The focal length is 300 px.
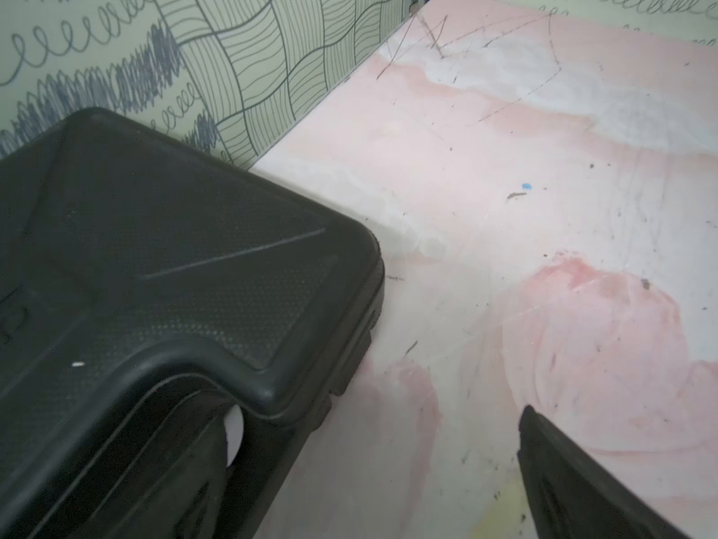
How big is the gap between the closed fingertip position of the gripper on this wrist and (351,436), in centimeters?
4.4

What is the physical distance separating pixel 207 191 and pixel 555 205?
0.195m

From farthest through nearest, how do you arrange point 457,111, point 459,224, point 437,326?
point 457,111
point 459,224
point 437,326

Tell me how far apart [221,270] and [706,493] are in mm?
200

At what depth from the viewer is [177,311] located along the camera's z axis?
0.098 m

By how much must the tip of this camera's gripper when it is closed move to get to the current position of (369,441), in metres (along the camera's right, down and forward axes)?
(-0.001, 0.021, 0.036)

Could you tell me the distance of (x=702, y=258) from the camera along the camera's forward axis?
0.518 feet

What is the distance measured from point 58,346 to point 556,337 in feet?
0.638

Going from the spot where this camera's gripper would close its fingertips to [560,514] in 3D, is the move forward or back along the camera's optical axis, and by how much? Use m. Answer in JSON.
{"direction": "back", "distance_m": 0.017}

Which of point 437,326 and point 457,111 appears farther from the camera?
point 457,111

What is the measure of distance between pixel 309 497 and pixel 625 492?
10.7 centimetres

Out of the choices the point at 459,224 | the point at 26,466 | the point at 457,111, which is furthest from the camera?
the point at 457,111

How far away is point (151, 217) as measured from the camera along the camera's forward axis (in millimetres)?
120

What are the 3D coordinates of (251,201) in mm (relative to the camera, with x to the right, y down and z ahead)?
(-42, -25, 122)

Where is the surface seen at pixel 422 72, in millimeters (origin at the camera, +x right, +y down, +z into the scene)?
(58, -166, 266)

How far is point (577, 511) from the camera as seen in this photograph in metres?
0.073

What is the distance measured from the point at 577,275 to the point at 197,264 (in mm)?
184

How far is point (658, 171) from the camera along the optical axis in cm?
18.9

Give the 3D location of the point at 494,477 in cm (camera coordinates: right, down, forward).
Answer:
(5.5, 7.9, 12.2)

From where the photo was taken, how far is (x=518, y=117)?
22.7 centimetres

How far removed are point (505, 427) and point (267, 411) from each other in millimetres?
103

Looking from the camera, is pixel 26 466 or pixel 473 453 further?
pixel 473 453

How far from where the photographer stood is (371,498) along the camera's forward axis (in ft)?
0.404

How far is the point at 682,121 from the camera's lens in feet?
0.689

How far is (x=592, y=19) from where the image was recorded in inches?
11.43

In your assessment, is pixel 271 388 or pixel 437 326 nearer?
pixel 271 388

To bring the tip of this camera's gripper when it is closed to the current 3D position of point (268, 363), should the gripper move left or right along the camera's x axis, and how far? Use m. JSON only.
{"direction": "left", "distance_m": 0.031}
